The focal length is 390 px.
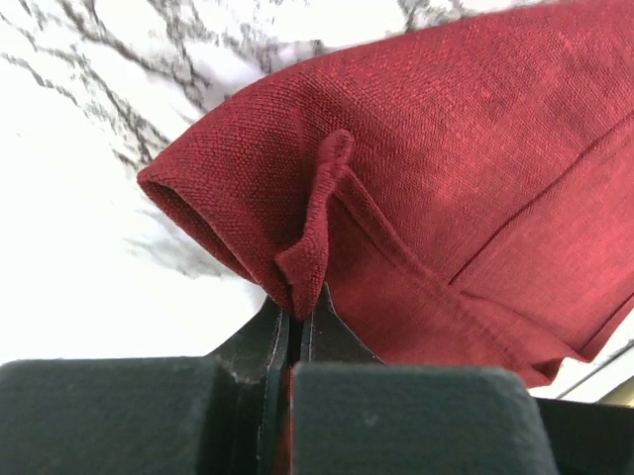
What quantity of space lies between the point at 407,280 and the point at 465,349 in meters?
0.076

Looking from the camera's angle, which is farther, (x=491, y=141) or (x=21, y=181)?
(x=491, y=141)

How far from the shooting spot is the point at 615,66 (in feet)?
0.459

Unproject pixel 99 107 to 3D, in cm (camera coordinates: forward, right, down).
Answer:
(10.3, -5.9, -3.6)

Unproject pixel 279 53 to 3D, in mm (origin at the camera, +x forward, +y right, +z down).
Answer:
(110, -11, -54)

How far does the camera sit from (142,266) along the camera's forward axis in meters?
0.134

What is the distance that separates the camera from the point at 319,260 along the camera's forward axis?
0.370ft

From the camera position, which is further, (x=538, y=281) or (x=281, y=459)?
(x=538, y=281)

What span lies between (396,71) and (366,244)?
6.3 cm

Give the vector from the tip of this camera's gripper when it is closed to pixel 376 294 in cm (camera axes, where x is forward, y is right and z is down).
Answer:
(1.9, 3.1, 0.4)

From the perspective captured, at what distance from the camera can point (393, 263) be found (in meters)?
0.161

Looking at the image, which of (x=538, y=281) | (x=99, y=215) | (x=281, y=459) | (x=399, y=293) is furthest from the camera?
(x=538, y=281)

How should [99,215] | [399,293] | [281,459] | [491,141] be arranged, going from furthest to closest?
[399,293]
[491,141]
[99,215]
[281,459]

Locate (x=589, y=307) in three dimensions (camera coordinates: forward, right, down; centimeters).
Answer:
(23.9, 16.8, 4.1)

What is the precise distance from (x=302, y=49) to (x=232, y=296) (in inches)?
3.68

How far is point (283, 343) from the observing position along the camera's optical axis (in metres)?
0.087

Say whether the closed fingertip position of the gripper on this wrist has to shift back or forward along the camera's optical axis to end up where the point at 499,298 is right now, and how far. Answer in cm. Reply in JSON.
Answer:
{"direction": "forward", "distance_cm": 5.5}

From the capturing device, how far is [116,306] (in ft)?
0.458

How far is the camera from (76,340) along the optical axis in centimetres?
14.3

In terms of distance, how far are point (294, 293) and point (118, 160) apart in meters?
0.065

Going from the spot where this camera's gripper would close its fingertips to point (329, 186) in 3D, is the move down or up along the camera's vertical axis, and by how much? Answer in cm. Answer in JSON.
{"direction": "up", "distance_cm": 3.6}

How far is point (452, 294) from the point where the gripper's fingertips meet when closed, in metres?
0.079

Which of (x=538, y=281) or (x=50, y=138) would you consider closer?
(x=50, y=138)

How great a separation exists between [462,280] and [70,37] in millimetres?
172

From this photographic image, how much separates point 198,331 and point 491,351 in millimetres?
166

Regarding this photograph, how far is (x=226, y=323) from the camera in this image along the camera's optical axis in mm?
162

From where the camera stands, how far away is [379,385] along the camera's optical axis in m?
0.032
